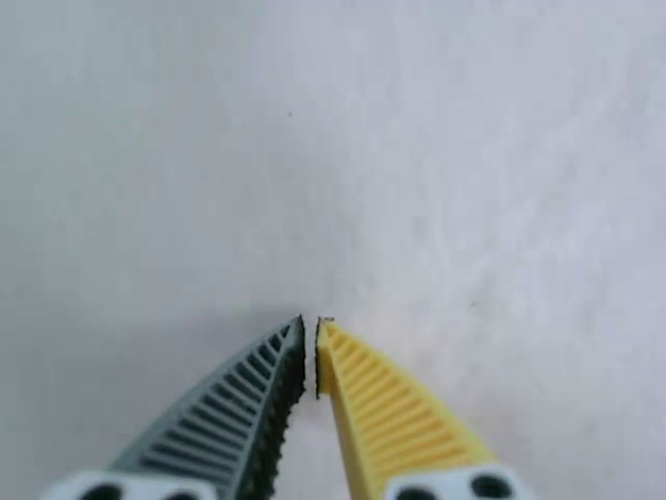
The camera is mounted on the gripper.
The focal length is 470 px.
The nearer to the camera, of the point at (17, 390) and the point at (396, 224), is the point at (396, 224).
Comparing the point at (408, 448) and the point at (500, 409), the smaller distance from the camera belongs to the point at (408, 448).
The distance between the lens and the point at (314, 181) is 136mm.
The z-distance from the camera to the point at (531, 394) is 135mm.
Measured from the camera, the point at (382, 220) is 134mm away.
